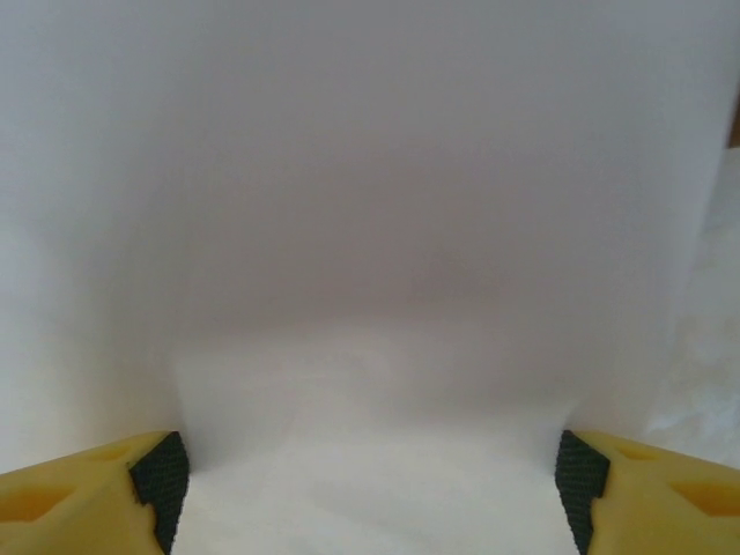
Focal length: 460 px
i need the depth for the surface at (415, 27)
The camera is separated from the surface at (415, 27) by 88 mm.

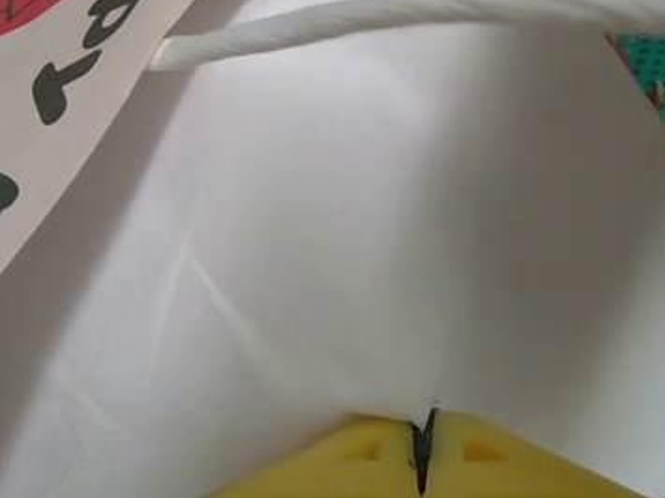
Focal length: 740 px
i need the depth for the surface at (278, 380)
The camera is separated from the surface at (278, 380) by 97 mm.

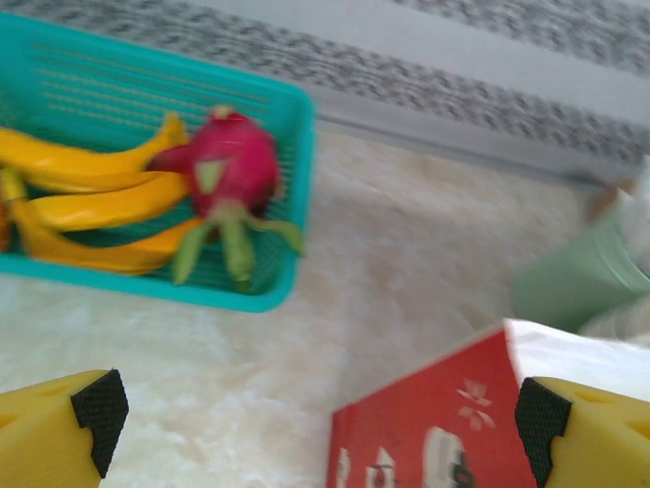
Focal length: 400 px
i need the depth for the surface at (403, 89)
The camera is separated from the surface at (403, 89) by 552 mm.

